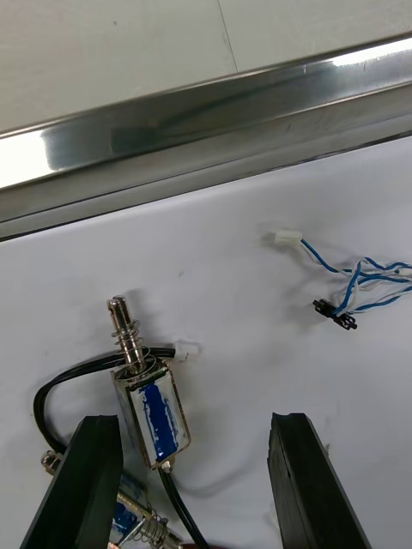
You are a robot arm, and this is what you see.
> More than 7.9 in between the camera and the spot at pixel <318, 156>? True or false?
False.
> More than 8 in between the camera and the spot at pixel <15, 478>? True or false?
False.
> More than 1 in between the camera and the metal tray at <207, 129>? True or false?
True.
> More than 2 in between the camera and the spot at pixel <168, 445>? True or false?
True.
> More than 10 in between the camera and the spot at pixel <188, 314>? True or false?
False.
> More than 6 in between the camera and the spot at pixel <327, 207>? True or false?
False.
